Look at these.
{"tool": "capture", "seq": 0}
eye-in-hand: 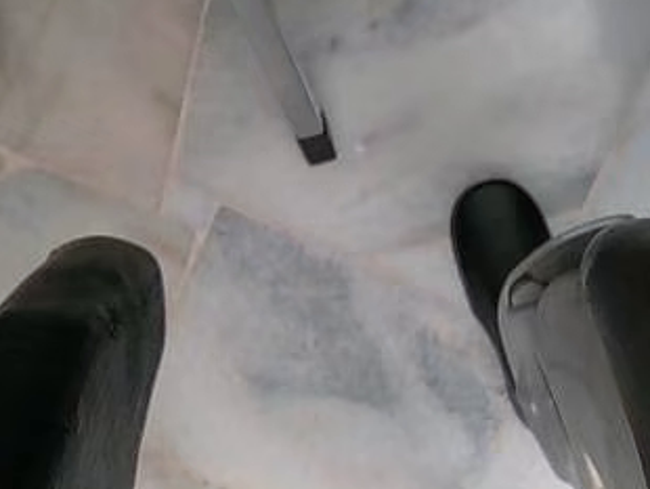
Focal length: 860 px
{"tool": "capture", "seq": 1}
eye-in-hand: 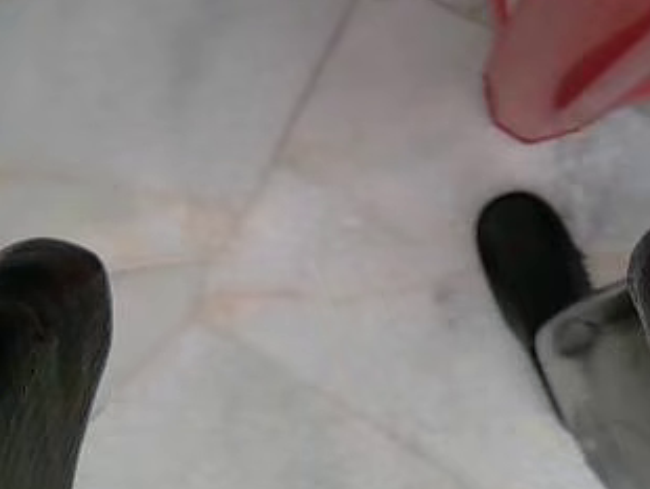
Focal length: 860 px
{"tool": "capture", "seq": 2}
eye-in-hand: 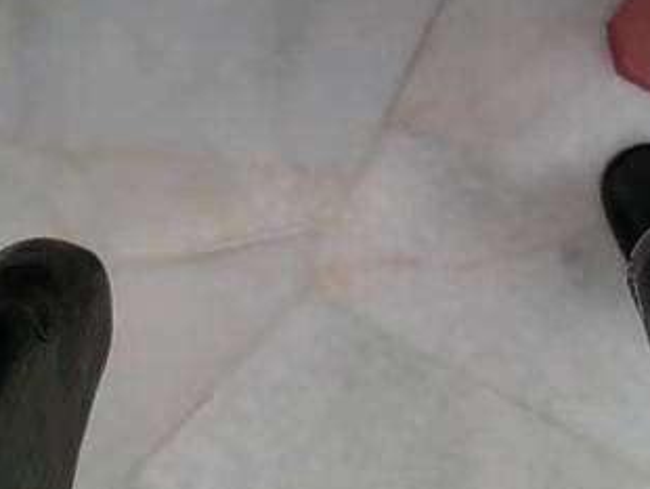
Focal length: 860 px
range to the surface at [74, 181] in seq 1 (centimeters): 70
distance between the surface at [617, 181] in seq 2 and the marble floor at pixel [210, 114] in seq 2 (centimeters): 31
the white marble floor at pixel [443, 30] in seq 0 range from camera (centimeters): 61
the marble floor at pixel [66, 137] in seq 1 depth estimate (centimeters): 70
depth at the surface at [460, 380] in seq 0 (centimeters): 64
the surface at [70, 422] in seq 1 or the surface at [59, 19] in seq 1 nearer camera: surface at [70, 422] in seq 1
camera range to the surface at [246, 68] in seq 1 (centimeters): 66
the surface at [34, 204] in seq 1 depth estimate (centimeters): 71
